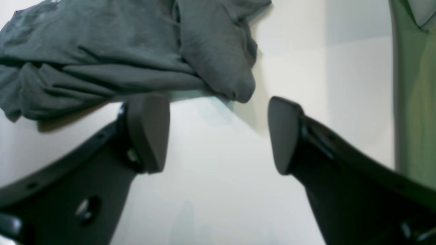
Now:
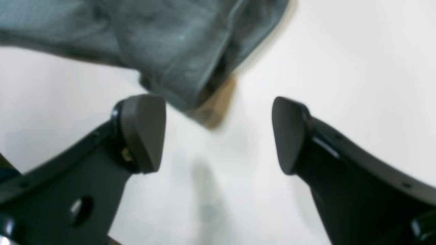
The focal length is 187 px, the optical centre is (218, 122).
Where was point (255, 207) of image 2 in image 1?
[186, 226]
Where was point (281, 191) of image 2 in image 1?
[200, 209]
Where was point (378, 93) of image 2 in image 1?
[242, 136]
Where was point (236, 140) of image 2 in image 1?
[166, 182]
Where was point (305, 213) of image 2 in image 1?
[217, 220]
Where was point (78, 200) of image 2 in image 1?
on the gripper
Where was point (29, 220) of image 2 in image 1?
on the gripper
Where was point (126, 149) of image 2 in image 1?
on the gripper
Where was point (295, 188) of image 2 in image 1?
[208, 204]
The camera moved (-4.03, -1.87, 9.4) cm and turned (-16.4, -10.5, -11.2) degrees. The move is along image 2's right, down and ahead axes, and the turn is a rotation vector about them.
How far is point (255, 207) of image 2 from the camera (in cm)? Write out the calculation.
Match in image 1: (186, 226)
Lens distortion: small
With the camera's turn undone = (186, 226) rotated by (16.4, 10.5, 11.2) degrees = (210, 159)
Shift in y = 159 - 207 = -48 px
Pixels from centre = 159 - 122 = 37 px
Depth = (focal length * move down - pixels from centre * move ahead) / shift = (187 * (-1.87) - 37 * 9.4) / (-48) = (-349.69 - 347.8) / (-48) = -697.49 / (-48) = 14.5 cm
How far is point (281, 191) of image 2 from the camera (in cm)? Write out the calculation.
Match in image 1: (200, 209)
Lens distortion: small
With the camera's turn undone = (200, 209) rotated by (16.4, 10.5, 11.2) degrees = (224, 149)
Shift in x = 224 - 281 = -57 px
Pixels from centre = 224 - 218 = 6 px
Depth = (focal length * move right - pixels from centre * move ahead) / shift = (187 * (-4.03) - 6 * 9.4) / (-57) = (-753.61 - 56.4) / (-57) = -810.01 / (-57) = 14.2 cm
